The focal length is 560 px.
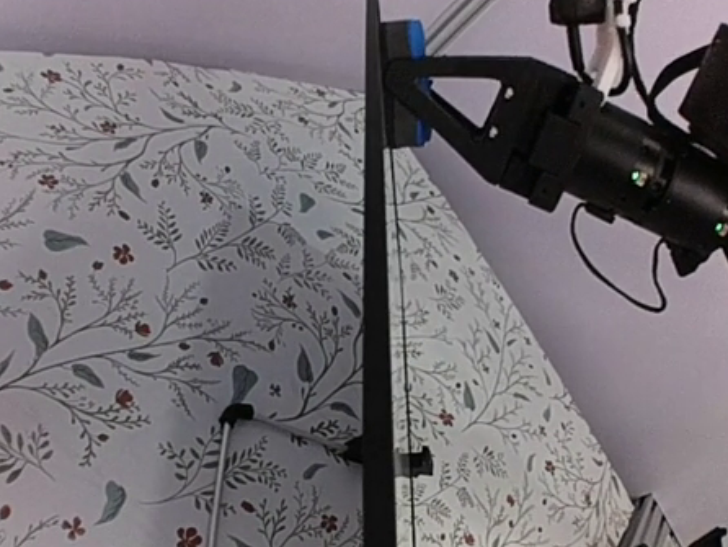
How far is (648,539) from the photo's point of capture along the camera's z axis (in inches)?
23.74

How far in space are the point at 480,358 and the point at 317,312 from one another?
0.21 meters

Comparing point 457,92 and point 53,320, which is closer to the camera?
point 53,320

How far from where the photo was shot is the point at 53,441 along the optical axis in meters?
0.27

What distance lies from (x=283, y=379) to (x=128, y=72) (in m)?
0.33

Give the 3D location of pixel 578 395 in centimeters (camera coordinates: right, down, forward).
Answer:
(30.0, 16.9, 72.6)

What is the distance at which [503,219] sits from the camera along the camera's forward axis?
0.77 m

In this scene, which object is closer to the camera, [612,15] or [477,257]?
[612,15]

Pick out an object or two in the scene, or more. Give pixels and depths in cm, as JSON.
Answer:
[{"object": "board", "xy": [379, 332], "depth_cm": 11.9}]

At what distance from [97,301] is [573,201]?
58.9 cm

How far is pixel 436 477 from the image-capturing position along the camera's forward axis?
441mm

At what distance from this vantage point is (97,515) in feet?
0.85

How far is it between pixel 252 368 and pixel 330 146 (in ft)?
1.10

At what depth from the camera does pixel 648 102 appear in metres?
0.28

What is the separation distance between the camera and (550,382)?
0.67 m

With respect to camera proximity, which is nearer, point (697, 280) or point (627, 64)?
point (627, 64)

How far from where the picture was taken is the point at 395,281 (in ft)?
1.86

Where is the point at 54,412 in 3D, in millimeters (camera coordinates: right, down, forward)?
(-176, 76, 276)
